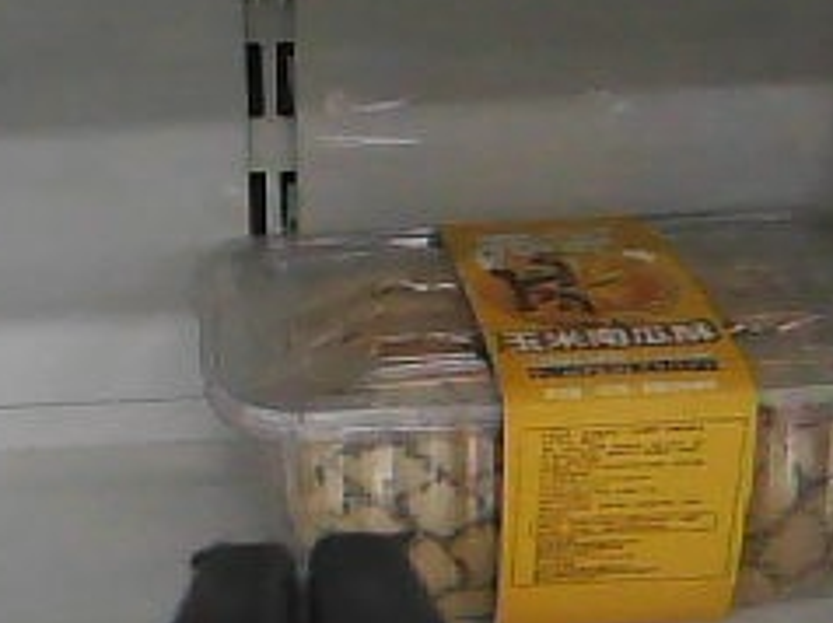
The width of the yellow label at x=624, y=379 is 70 mm.
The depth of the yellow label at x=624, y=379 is 492 mm.
